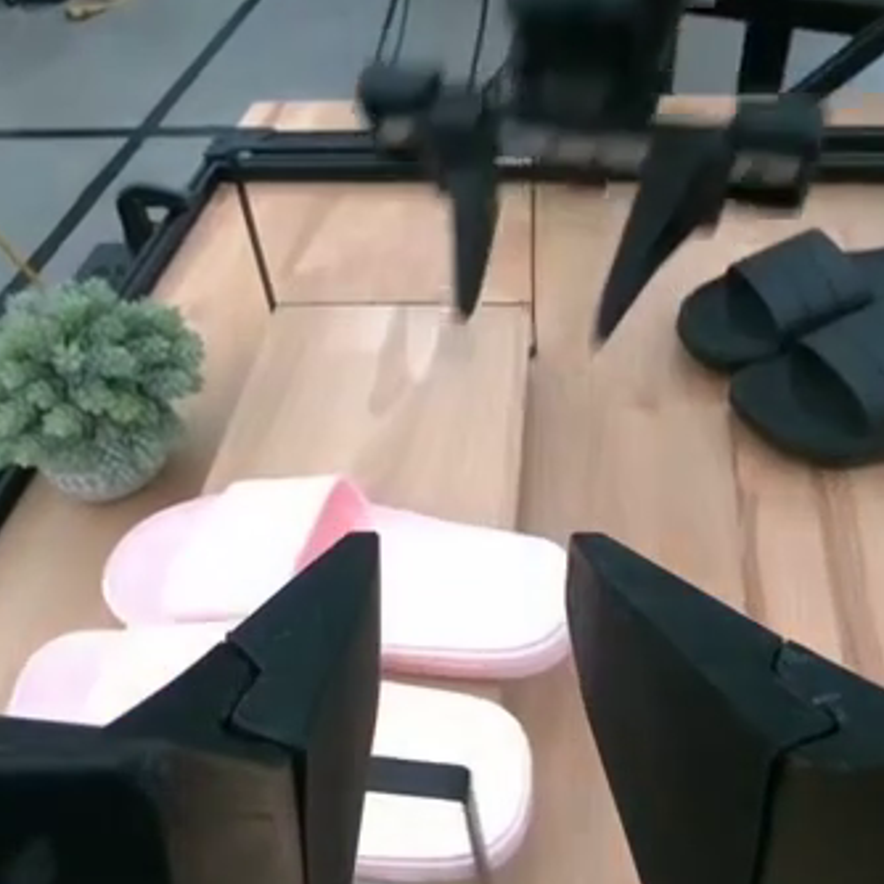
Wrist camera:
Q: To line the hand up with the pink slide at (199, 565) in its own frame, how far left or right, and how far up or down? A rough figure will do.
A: left 0.11 m and down 0.16 m
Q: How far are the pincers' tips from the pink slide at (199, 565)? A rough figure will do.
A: 0.35 m
